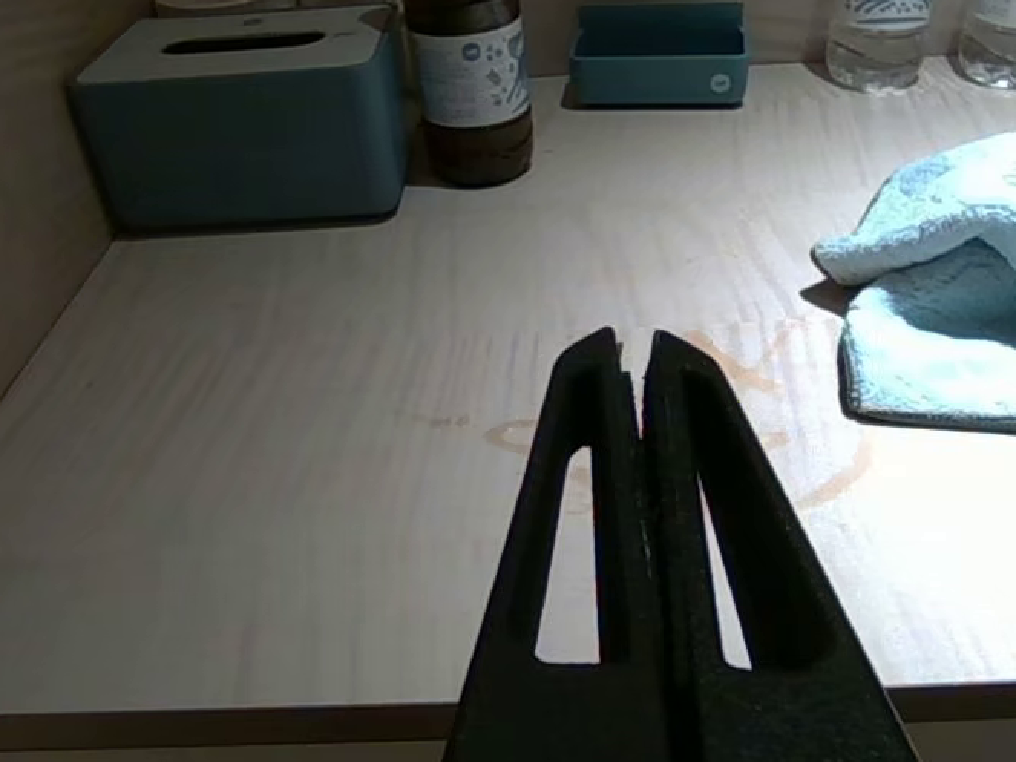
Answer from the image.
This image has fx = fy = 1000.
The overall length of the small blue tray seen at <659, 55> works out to 0.119 m.
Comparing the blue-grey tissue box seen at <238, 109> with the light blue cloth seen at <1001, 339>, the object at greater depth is the blue-grey tissue box.
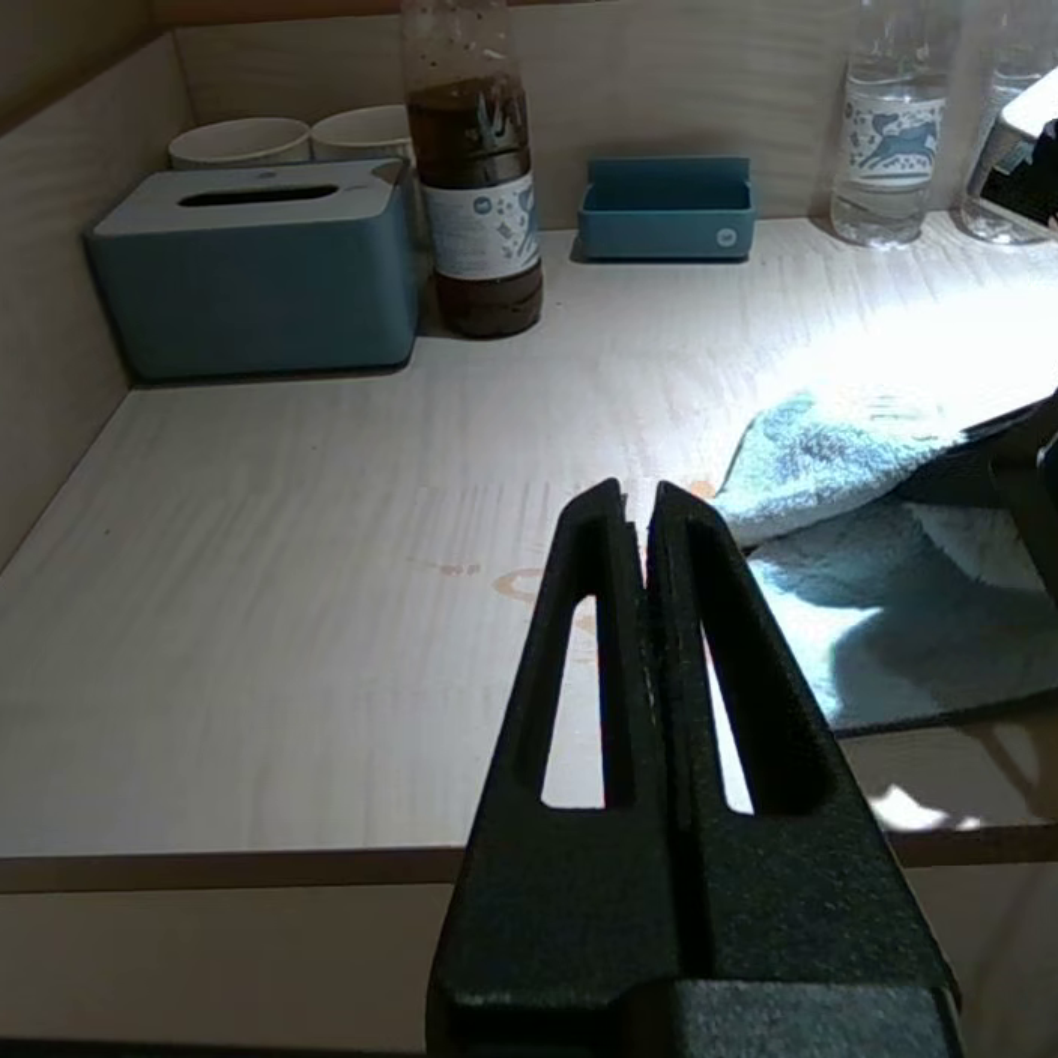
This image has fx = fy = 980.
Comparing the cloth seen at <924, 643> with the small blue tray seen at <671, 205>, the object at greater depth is the small blue tray.
